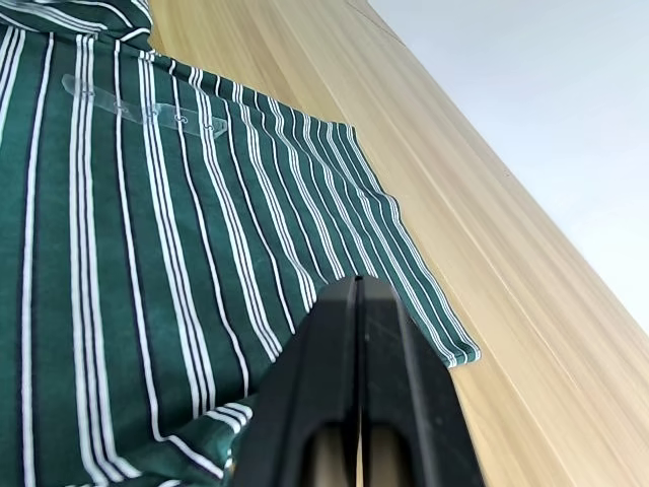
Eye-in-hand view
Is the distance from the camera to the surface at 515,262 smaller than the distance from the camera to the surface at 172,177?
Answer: no
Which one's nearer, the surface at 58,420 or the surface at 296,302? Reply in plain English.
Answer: Of the surface at 58,420 and the surface at 296,302, the shallower in depth is the surface at 58,420.
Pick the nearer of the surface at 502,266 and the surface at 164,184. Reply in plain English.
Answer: Comparing the surface at 502,266 with the surface at 164,184, the nearer to the camera is the surface at 164,184.
